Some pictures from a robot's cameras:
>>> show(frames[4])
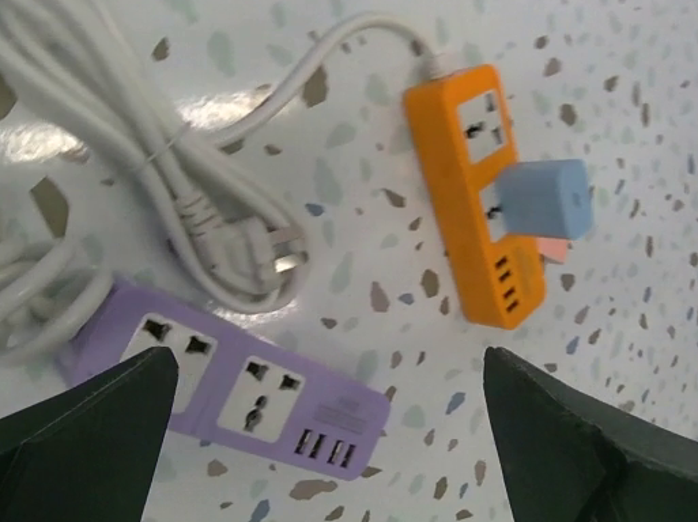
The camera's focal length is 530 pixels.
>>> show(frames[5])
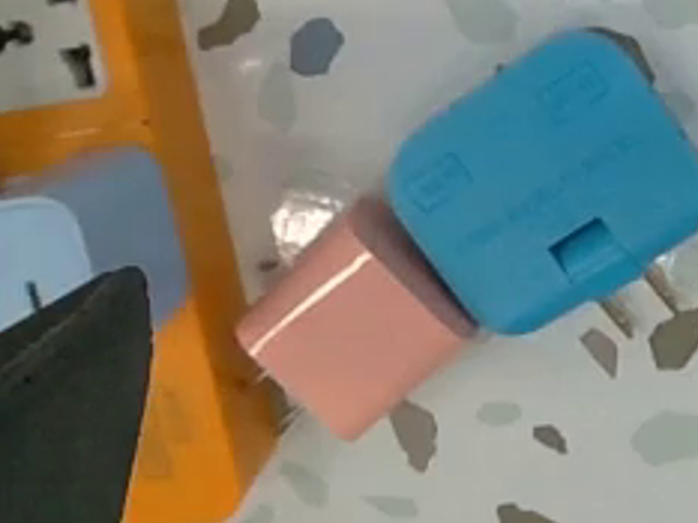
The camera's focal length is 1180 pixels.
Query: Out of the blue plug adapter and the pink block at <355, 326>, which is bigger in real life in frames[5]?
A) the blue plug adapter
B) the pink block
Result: A
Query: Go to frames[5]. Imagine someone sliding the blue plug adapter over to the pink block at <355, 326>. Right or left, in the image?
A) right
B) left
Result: B
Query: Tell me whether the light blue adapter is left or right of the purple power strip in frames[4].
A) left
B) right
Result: B
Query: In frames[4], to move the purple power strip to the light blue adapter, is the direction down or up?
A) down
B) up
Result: B
